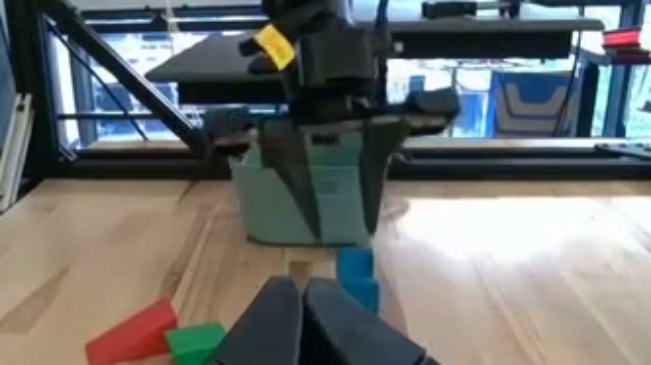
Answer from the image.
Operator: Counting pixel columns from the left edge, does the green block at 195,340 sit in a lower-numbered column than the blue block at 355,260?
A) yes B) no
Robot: A)
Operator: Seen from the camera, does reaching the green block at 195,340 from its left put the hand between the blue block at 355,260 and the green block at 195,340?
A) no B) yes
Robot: A)
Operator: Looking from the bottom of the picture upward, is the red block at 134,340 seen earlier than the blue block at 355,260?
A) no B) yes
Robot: B)
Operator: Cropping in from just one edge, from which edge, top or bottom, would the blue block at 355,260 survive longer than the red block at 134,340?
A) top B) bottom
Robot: B)
